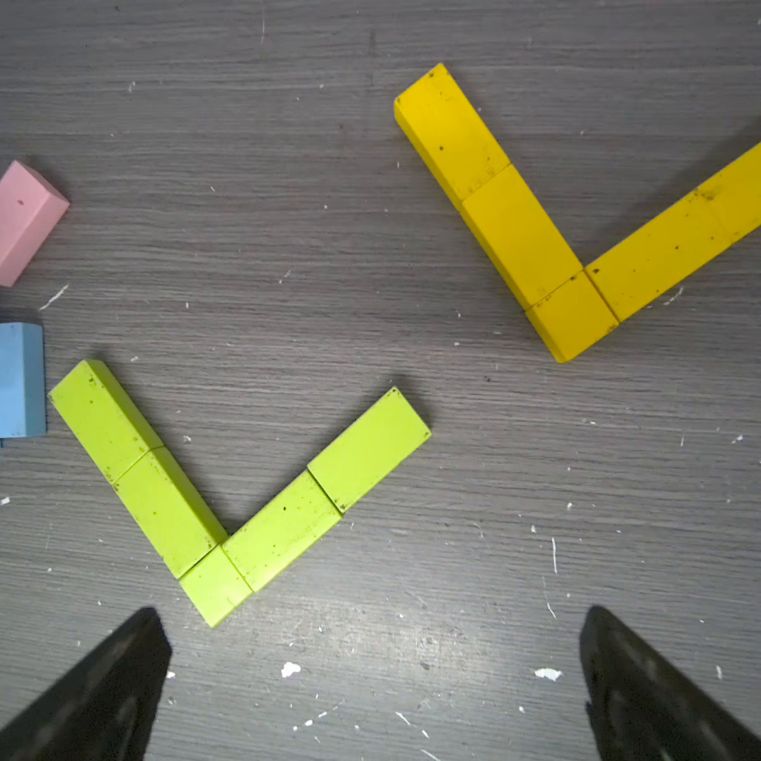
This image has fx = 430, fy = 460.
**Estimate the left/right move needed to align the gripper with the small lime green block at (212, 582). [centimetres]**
Best guess: 9.0 cm left.

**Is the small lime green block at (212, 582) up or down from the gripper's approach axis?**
Go down.

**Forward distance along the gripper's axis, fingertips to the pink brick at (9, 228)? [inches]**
About 7.4 in.

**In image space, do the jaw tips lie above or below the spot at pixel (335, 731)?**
In the image, the jaw tips are above the spot at pixel (335, 731).

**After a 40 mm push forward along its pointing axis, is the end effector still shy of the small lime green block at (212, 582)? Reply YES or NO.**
YES

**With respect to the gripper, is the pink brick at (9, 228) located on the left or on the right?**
That's left.

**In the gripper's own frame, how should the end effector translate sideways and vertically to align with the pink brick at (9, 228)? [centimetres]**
It's 21.2 cm left and 5.4 cm up.

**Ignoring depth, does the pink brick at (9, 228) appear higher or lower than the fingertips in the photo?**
The pink brick at (9, 228) is higher in the photo.

